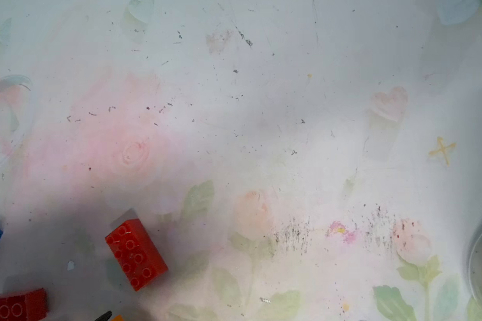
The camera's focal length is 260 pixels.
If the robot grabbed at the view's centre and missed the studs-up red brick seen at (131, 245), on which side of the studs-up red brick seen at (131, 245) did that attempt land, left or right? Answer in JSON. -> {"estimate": "right"}
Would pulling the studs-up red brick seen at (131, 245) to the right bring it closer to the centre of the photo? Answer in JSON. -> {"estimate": "yes"}
